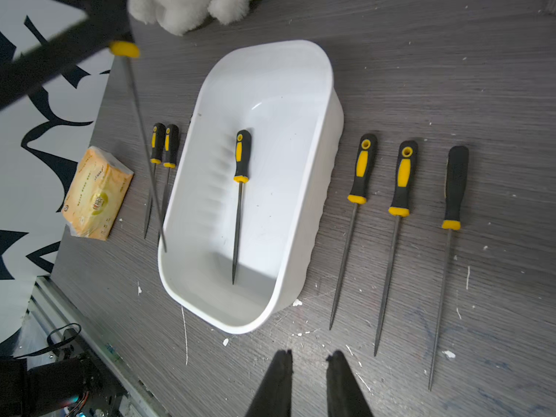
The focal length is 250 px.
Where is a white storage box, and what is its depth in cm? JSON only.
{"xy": [326, 70], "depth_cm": 20.0}
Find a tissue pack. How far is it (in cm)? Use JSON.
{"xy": [98, 193], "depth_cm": 40.3}
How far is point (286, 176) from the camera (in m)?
0.279
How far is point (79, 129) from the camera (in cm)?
57.3
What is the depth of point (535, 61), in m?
0.189
